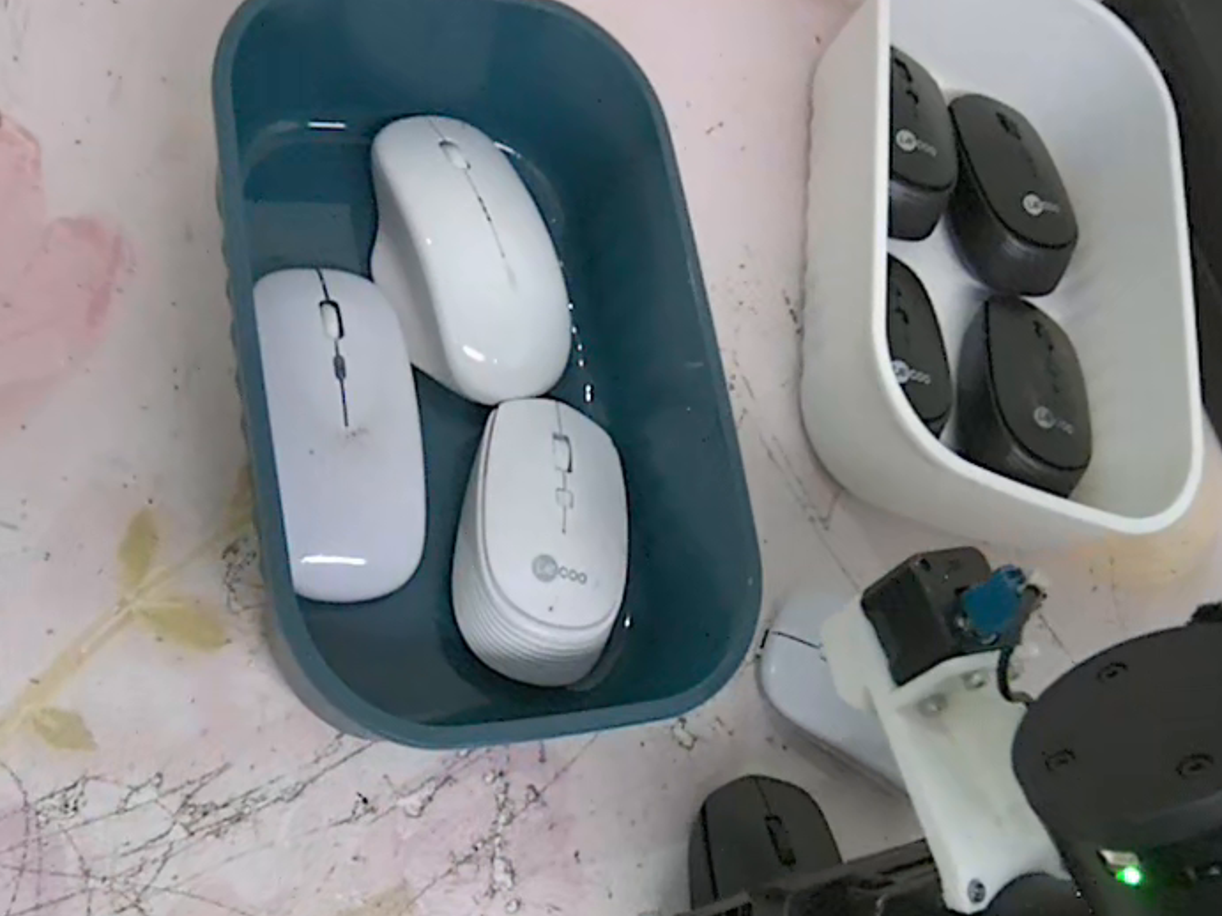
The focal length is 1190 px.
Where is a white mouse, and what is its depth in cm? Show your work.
Pixel: (464, 244)
Endpoints: (397, 120), (528, 395)
Span in pixels = sqrt((528 - 397)**2 + (395 - 120)**2) = 305 px
Physical span ~ 10.6 cm
Distance from the camera = focal length * physical span / span in pixels = 1190 * 10.6 / 305 = 41.4 cm
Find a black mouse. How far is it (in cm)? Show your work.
Pixel: (1017, 230)
Endpoints: (1013, 107), (1016, 293)
Span in pixels = sqrt((1016 - 1013)**2 + (293 - 107)**2) = 186 px
Physical span ~ 8.7 cm
Distance from the camera = focal length * physical span / span in pixels = 1190 * 8.7 / 186 = 55.7 cm
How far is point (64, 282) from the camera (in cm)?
40.3
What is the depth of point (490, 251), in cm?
42.7
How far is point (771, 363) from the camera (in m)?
0.51
